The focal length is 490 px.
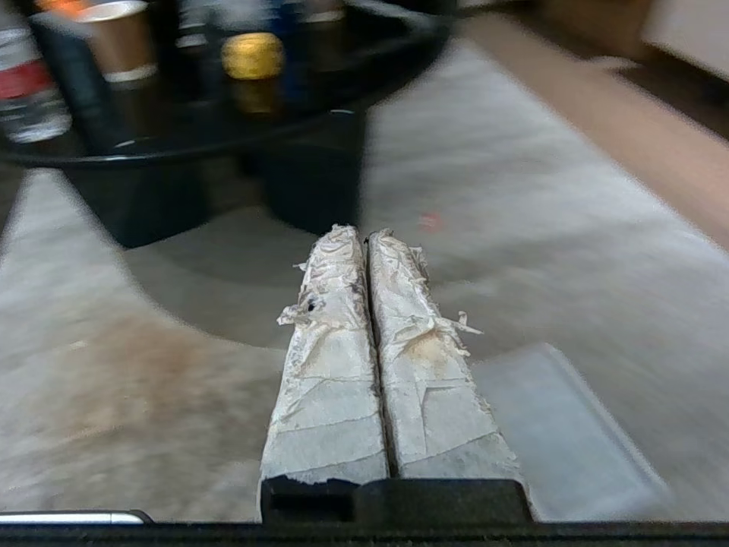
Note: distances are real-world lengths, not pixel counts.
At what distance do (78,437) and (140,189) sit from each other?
0.50 m

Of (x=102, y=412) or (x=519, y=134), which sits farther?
(x=519, y=134)

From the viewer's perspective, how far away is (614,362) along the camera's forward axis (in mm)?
854

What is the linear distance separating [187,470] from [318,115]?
0.56m

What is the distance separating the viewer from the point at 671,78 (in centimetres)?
154.6

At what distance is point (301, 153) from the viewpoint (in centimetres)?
92.6

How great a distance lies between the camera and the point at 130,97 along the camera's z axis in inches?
27.20

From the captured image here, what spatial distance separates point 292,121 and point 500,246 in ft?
1.95

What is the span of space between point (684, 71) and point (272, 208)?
1.34 m

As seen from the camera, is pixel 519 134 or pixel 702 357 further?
pixel 519 134

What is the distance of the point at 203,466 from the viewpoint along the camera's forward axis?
729mm

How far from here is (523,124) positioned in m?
1.40

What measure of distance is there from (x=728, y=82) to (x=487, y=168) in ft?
2.51

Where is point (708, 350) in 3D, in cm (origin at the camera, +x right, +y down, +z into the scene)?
(57.4, 13.0, 86.7)

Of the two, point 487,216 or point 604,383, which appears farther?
point 487,216

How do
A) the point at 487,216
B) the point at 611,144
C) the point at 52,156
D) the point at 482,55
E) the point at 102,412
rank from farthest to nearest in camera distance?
the point at 482,55 → the point at 611,144 → the point at 487,216 → the point at 102,412 → the point at 52,156

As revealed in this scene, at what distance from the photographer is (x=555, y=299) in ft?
3.12

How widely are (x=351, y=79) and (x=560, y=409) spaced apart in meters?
0.59

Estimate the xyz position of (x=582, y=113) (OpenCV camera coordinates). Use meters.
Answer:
(0.607, -0.450, 1.430)

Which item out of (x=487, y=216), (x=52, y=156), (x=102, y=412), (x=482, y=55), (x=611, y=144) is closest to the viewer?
(x=52, y=156)

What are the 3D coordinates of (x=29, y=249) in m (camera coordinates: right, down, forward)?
(-0.802, -0.057, 1.089)

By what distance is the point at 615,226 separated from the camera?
109.5cm

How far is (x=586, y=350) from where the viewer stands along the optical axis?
871mm
